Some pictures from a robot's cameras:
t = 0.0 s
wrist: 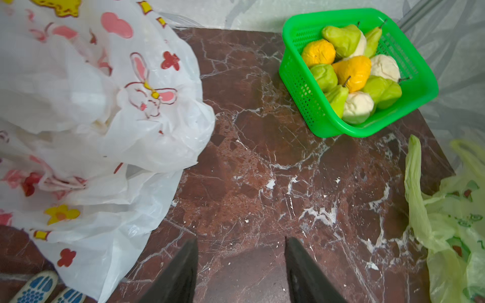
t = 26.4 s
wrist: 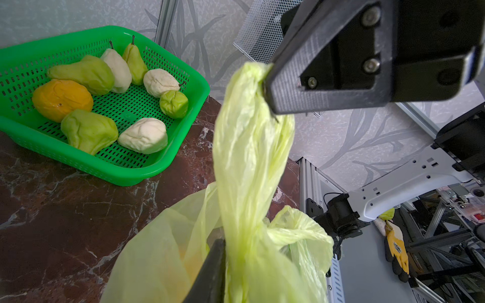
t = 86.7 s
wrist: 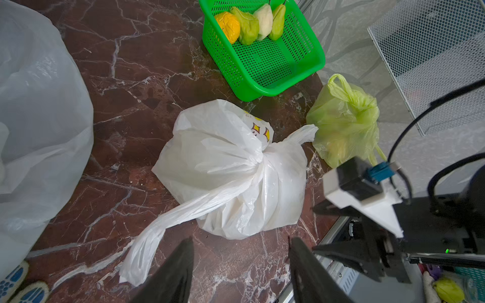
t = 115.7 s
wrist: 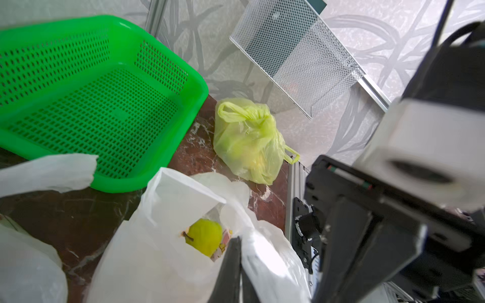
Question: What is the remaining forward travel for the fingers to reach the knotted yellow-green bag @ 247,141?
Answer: 35.6 cm

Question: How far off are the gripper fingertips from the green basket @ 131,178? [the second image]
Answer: 20.8 cm

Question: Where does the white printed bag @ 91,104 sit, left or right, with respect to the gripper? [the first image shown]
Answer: Left

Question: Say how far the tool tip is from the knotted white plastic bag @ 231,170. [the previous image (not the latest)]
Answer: 12.8 cm

